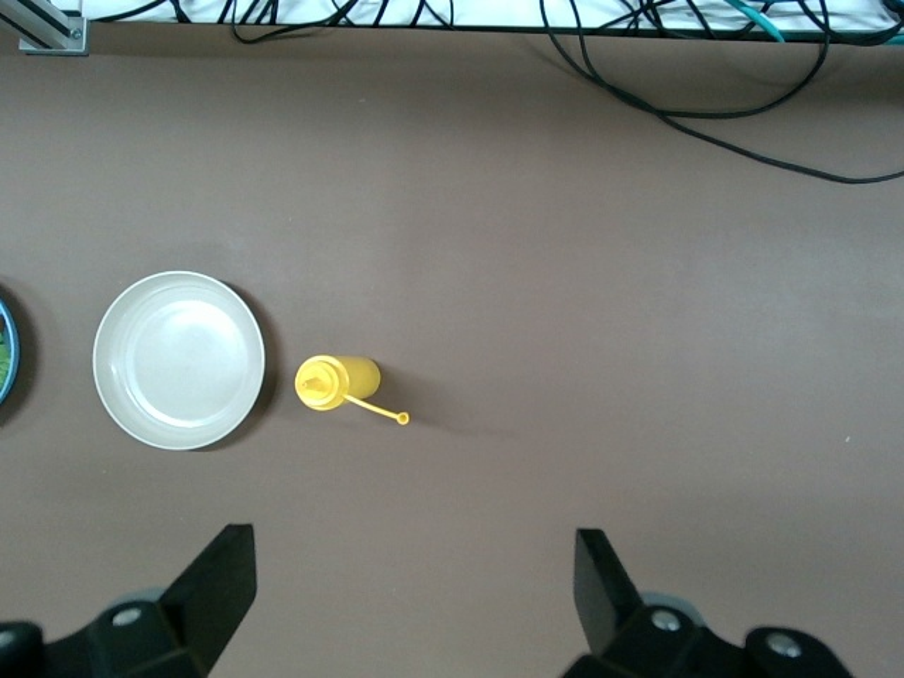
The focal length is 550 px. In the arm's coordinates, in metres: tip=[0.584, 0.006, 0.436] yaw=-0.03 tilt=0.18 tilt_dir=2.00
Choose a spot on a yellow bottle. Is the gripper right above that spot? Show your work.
Yellow bottle: pixel (328, 380)
Where the gripper would land: (475, 414)
Gap right in the image ~ -0.119 m
Gap up in the image ~ 0.041 m
Image right, in the arm's axes = (cos(yaw), sin(yaw)) = (cos(-0.03), sin(-0.03)) = (1.000, -0.030)
Image up, in the arm's axes = (-sin(yaw), cos(yaw)) = (0.030, 1.000)
Move = gap right * image right + gap up * image up = -0.119 * (1.000, -0.030) + 0.041 * (0.030, 1.000) = (-0.118, 0.045) m
Target = tip + move = (0.584, 0.006) + (-0.118, 0.045) = (0.466, 0.051) m
Distance to move = sqrt((-0.118)**2 + 0.045**2) = 0.126 m
Lined up (within 0.02 m)? 0.126 >= 0.02, so no
